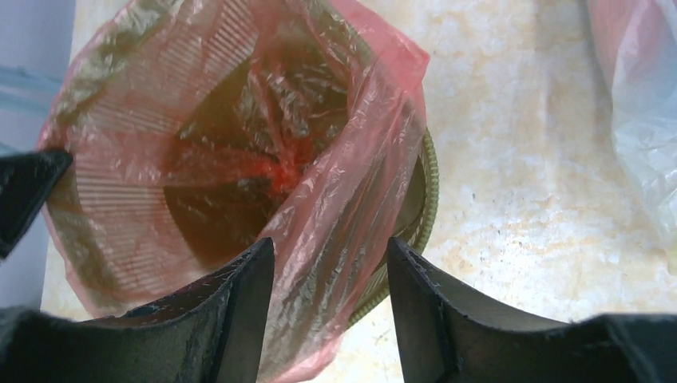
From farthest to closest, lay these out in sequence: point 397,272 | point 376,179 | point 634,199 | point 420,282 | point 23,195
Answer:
point 634,199, point 23,195, point 376,179, point 397,272, point 420,282

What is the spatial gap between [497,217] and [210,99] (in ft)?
1.227

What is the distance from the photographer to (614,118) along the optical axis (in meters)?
0.334

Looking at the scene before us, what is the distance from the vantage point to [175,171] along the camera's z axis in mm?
328

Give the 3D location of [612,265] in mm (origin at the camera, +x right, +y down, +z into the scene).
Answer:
(336, 88, 418)

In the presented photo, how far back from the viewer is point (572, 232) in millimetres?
430

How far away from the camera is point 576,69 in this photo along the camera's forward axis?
0.437 metres

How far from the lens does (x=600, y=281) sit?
42.0cm

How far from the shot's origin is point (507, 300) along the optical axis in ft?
1.460

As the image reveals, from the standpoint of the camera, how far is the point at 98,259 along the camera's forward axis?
250 millimetres

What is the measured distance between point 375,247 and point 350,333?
0.347m

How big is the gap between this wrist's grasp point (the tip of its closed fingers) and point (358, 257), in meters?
0.043

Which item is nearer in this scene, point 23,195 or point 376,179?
point 376,179

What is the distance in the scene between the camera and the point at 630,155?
31.1 centimetres

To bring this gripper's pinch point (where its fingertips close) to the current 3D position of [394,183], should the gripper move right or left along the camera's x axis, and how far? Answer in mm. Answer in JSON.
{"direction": "right", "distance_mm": 34}

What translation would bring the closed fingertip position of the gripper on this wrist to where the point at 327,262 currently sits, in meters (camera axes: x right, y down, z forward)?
(-0.002, 0.016, 0.034)

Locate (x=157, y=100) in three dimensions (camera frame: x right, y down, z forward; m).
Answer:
(-0.156, -0.080, 0.296)

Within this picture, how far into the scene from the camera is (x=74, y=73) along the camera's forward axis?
24.0cm

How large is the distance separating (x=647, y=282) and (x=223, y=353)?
51.9 centimetres

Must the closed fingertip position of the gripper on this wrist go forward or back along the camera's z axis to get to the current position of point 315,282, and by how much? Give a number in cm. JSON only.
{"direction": "forward", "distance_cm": 3.5}

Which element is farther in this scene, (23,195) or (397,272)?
(23,195)

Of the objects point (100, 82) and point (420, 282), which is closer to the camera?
point (420, 282)

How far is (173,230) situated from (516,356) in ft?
1.040

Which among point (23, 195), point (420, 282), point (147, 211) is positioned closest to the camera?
point (420, 282)

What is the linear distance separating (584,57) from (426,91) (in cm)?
19.9

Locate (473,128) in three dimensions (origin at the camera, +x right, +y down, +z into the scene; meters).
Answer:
(0.181, -0.089, 0.464)

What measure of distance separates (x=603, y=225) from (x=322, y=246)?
41.4 centimetres
